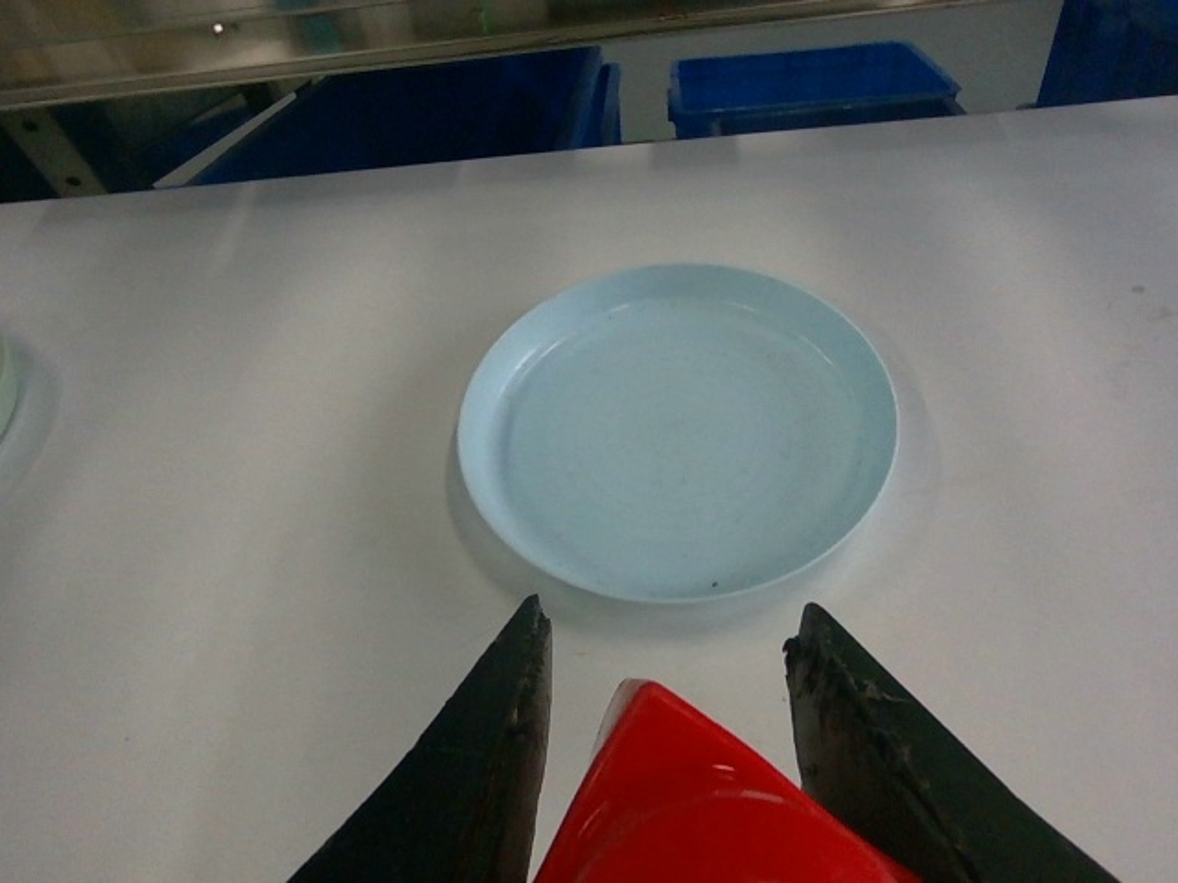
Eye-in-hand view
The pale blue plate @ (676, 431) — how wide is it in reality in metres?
roughly 0.185 m
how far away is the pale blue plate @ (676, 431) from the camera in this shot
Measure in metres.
roughly 0.332 m
